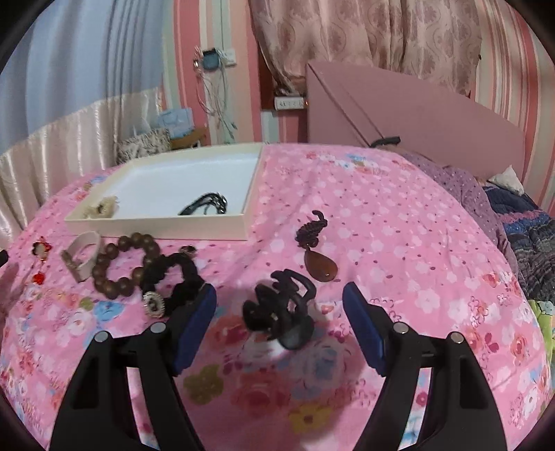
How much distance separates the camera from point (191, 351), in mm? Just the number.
72
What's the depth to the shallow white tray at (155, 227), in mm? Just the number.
223
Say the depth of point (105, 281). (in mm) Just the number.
160
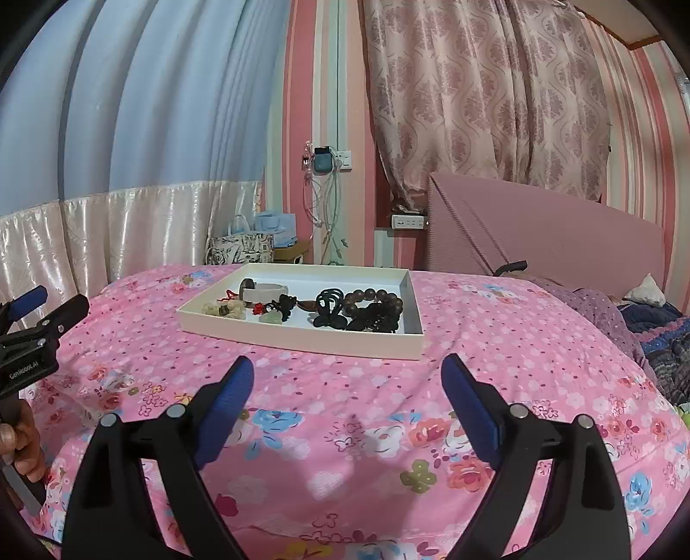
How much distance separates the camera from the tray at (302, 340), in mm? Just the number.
299
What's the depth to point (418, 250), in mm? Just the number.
1214
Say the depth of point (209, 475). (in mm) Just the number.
136
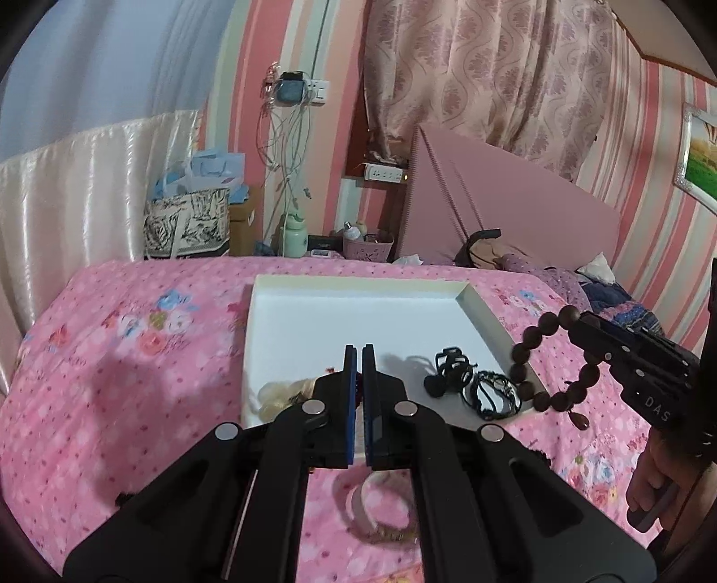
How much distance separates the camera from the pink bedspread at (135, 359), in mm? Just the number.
222
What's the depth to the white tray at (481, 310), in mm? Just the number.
397
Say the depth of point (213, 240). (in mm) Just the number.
610
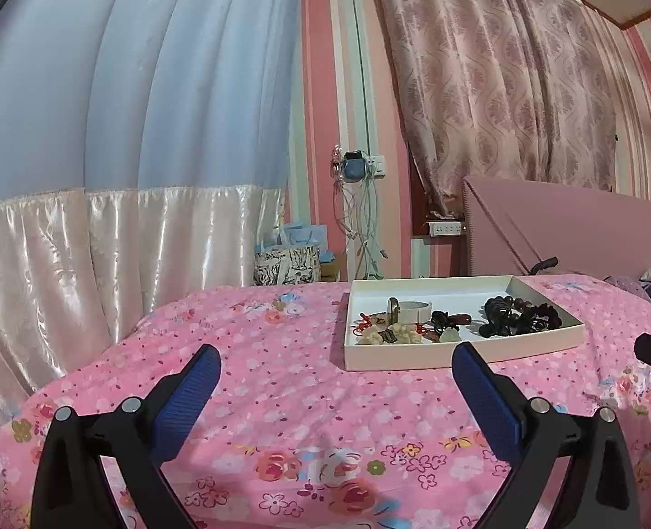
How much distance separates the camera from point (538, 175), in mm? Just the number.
1051
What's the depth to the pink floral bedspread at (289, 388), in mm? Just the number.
273
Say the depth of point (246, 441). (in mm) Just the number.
196
